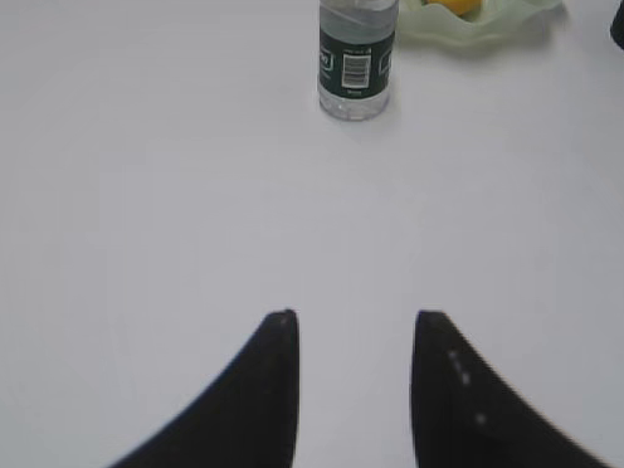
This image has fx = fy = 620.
What's the length of the vector from the spot at (461, 448) to the spot at (133, 130) (millimetres)? No need to be exact. Return JSON. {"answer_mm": 453}
So how far away from us is the spot at (133, 130) in this picture (millimetres)? No need to be exact. Return JSON. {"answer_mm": 491}
Checking: how far is the spot at (461, 448) from my camera right now (millimetres)? No need to be exact. Return JSON. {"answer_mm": 81}
Need to know the nearer one: the spot at (227, 239) or the spot at (243, 435). Return JSON. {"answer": "spot at (243, 435)"}
depth from camera for the spot at (591, 239)
Give it in millimetres. No need to be exact. Return JSON. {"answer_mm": 425}
Which is more close to camera, the spot at (234, 269) or the spot at (50, 121)? Return JSON. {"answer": "spot at (234, 269)"}
Q: distance between the spot at (50, 121) and the spot at (243, 435) (millimetres)? No need to be exact. Return JSON. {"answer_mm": 476}
